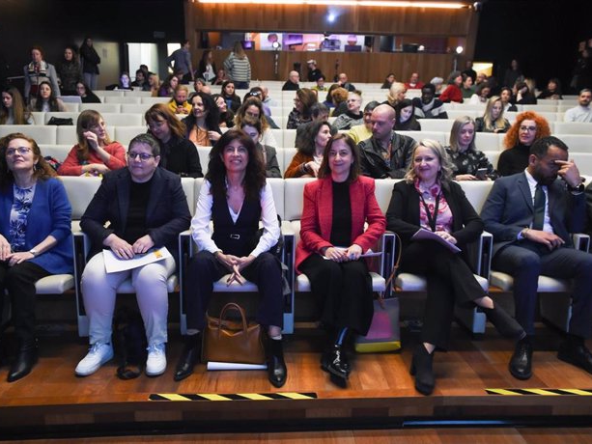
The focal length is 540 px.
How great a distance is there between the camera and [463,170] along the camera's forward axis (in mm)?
3523

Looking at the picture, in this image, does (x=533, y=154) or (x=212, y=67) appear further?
(x=212, y=67)

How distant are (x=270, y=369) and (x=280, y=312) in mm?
245

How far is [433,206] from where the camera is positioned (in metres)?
2.67

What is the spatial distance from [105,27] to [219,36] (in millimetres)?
2622

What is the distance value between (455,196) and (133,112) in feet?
14.9

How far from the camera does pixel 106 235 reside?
7.96 ft

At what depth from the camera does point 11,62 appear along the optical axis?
835 cm

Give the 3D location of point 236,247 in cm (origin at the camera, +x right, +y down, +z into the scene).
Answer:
(-28, 12, 254)

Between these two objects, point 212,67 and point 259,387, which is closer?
point 259,387

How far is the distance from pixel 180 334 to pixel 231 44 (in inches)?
415

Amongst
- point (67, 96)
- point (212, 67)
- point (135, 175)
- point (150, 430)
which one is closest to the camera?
point (150, 430)

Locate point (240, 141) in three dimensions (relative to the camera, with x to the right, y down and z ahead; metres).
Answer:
(-0.26, -0.38, 2.50)

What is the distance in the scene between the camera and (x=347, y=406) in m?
2.13

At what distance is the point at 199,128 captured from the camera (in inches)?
160

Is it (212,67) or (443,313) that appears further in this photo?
(212,67)

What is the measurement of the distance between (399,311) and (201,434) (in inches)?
45.5

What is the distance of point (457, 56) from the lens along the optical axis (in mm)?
12058

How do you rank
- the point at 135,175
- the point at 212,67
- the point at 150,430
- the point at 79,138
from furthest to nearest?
1. the point at 212,67
2. the point at 79,138
3. the point at 135,175
4. the point at 150,430

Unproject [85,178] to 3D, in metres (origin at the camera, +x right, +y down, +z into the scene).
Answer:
(-1.12, -0.23, 2.84)

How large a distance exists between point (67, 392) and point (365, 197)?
1574 millimetres

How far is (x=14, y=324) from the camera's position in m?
2.34

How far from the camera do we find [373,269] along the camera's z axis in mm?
2611
